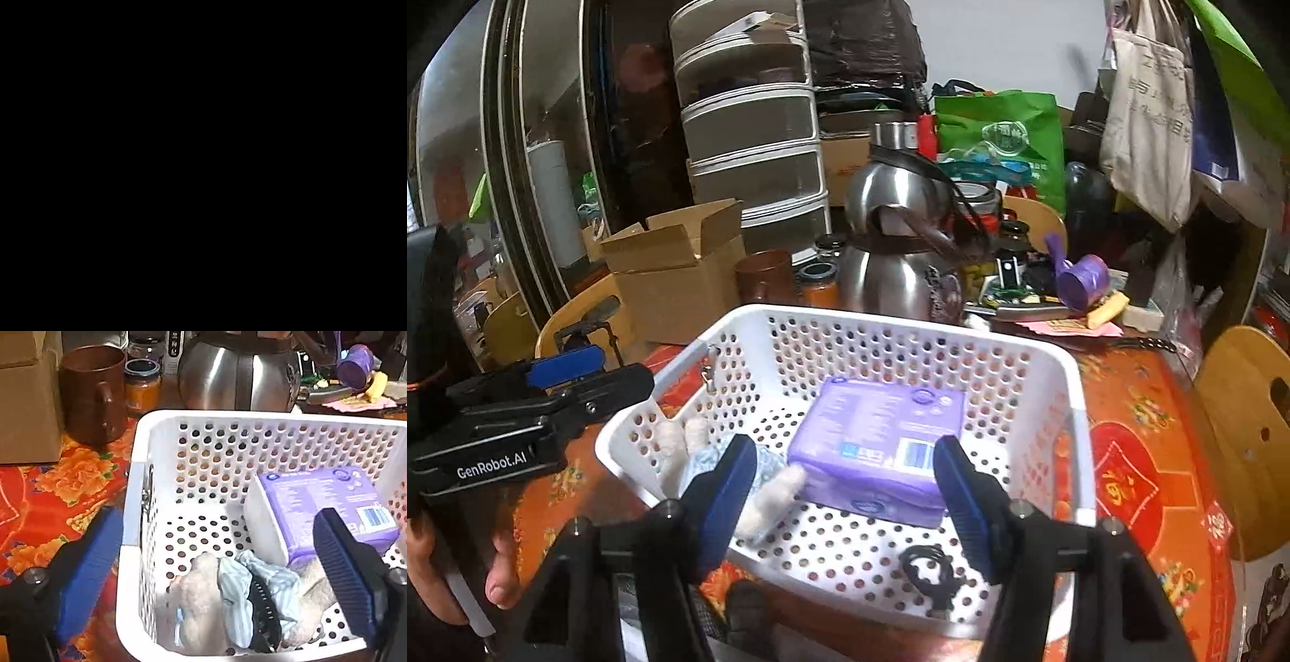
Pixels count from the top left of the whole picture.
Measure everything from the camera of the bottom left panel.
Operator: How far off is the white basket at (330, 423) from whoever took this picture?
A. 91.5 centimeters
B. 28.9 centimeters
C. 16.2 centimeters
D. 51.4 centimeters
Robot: B
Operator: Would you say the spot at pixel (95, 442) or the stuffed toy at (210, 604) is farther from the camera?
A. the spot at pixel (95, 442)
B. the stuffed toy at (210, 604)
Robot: A
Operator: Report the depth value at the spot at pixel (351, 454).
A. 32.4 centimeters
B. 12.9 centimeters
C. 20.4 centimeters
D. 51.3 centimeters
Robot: A
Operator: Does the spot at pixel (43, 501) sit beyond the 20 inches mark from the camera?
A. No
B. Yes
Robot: A
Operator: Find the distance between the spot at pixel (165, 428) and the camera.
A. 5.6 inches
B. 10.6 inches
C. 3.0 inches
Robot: B
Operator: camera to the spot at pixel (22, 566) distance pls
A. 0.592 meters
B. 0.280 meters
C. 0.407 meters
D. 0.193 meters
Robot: B
